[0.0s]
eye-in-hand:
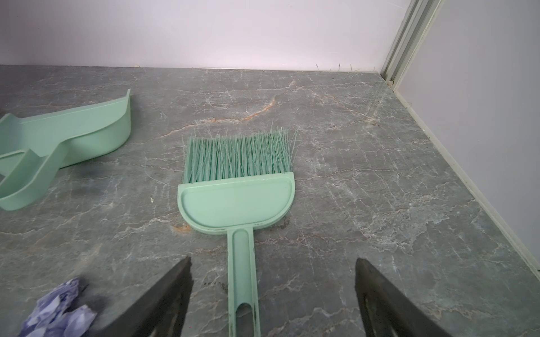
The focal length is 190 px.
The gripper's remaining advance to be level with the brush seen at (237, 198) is 10 centimetres.
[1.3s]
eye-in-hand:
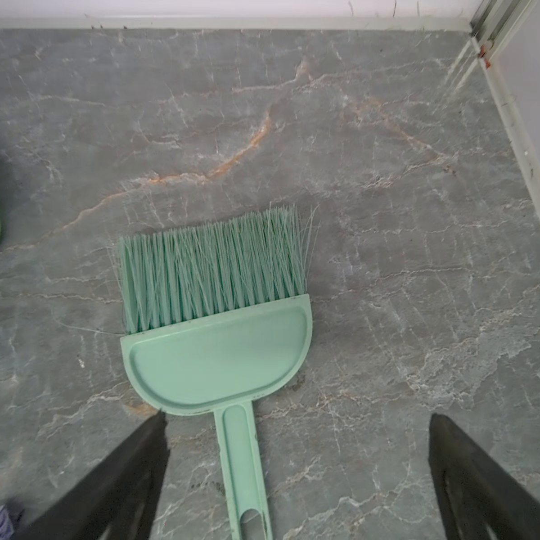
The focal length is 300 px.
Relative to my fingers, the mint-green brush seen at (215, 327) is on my left.
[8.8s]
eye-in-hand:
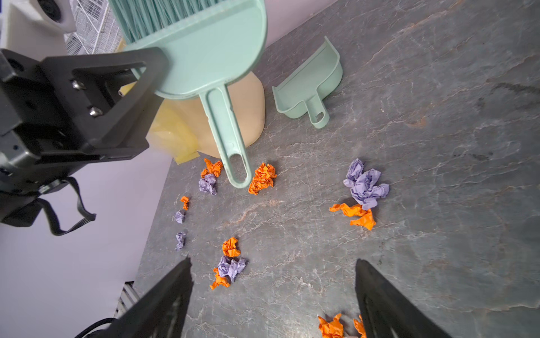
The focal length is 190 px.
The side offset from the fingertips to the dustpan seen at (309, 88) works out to 8 centimetres right.
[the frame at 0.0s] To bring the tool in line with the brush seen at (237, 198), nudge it left.
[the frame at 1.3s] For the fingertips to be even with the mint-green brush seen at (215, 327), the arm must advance 10 centimetres.
